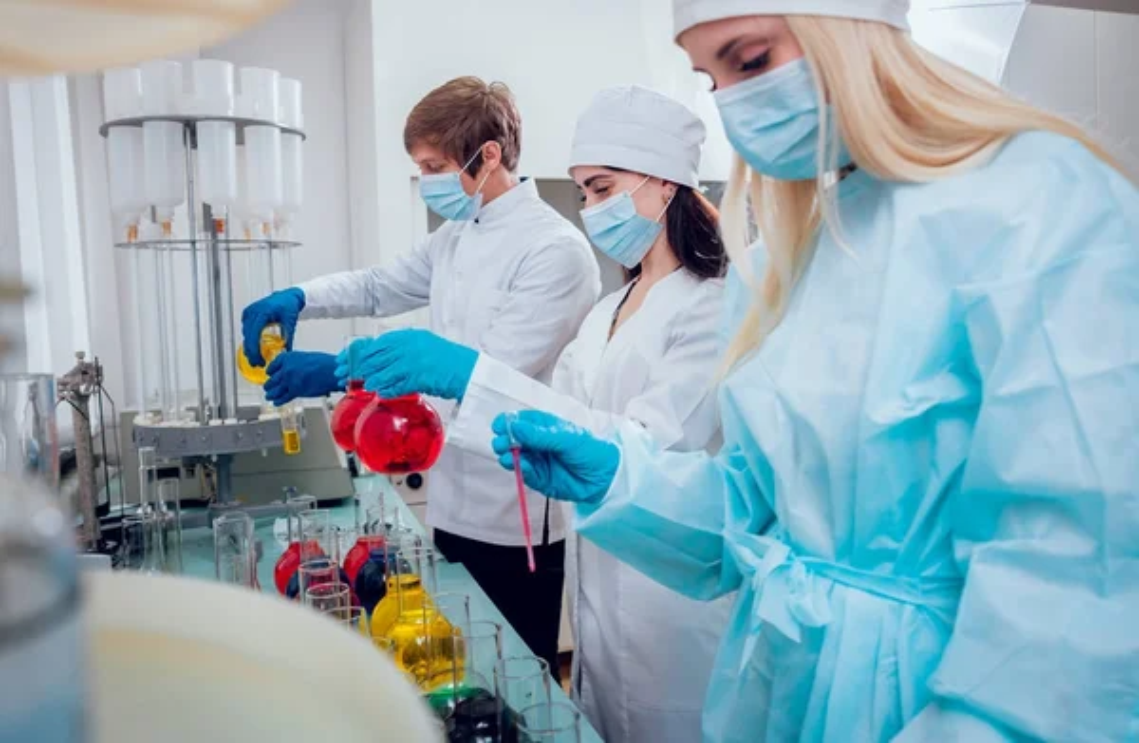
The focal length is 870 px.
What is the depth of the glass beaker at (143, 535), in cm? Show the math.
Opposite edges: (140, 507), (140, 569)
Real size: about 11.3 cm
Size in the image = 569 - 507 = 62 px
Distance from the camera = focal length * real size / size in the image = 870 * 11.3 / 62 = 158.6 cm
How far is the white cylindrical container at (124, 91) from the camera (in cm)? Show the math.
Opposite edges: (121, 68), (121, 118)
Real size: about 9.8 cm
Size in the image = 118 - 68 = 50 px
Distance from the camera = focal length * real size / size in the image = 870 * 9.8 / 50 = 170.5 cm
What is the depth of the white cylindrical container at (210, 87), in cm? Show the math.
Opposite edges: (213, 59), (213, 115)
Real size: about 10.9 cm
Size in the image = 115 - 59 = 56 px
Distance from the camera = focal length * real size / size in the image = 870 * 10.9 / 56 = 169.3 cm
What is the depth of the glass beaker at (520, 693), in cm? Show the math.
Opposite edges: (523, 655), (523, 742)
Real size: about 9.5 cm
Size in the image = 742 - 655 = 87 px
Distance from the camera = focal length * real size / size in the image = 870 * 9.5 / 87 = 95.0 cm
